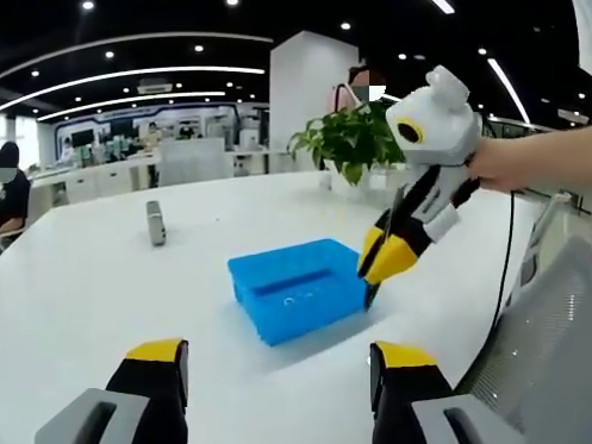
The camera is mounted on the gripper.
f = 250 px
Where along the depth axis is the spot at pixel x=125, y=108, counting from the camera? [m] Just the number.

3.91

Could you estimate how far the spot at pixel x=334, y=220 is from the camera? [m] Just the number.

0.63

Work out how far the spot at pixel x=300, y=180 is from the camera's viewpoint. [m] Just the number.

1.14

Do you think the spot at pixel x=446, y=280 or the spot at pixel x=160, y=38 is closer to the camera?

spot at pixel x=446, y=280

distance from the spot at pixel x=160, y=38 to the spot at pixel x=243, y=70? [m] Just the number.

2.00

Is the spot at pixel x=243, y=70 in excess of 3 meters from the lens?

yes

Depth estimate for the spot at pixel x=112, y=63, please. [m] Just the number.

2.85

